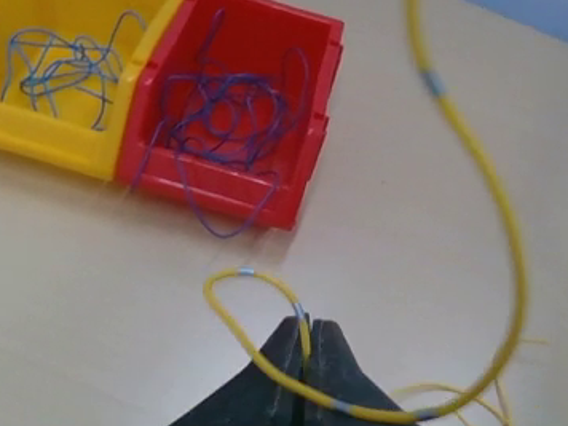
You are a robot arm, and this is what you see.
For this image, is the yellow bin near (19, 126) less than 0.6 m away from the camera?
Yes

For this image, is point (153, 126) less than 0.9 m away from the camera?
Yes

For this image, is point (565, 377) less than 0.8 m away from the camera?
Yes

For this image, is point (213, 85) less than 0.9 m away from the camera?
Yes

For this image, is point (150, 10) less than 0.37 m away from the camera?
No

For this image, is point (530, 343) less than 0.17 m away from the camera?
No

